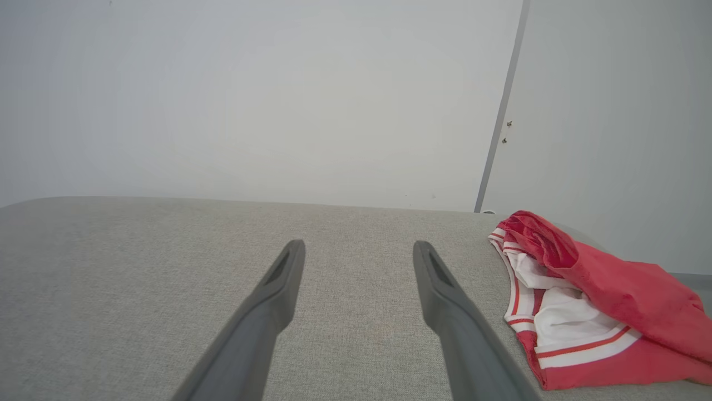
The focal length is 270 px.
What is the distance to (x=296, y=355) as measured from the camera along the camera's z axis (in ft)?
0.70

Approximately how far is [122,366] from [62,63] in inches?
28.14

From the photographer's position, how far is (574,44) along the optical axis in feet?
1.85

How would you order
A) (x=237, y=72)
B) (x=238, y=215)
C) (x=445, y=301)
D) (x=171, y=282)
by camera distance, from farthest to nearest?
(x=237, y=72) > (x=238, y=215) > (x=171, y=282) > (x=445, y=301)

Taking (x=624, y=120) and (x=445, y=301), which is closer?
(x=445, y=301)

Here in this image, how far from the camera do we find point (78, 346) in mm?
216

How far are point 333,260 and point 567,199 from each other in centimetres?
70.4

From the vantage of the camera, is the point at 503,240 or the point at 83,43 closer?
the point at 503,240

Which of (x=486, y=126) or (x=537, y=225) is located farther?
(x=486, y=126)

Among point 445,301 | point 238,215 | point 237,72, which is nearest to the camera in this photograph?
point 445,301

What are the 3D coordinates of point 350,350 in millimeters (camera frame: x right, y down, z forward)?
(-4, 120, 218)

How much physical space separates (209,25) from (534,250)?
25.79 inches

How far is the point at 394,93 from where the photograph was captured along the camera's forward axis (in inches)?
22.36

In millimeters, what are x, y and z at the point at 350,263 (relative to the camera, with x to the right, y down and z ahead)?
(-6, 72, 309)

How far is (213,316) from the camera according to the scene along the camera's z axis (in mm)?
243

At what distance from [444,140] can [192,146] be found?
1.886 ft

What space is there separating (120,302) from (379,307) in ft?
0.81

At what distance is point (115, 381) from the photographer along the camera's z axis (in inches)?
7.63

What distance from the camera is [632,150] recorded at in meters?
0.65

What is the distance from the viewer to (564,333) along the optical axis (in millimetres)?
231

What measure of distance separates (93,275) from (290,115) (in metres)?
0.43

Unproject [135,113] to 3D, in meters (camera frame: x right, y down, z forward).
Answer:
(-0.492, -0.194, 0.597)

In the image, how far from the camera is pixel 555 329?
234 mm
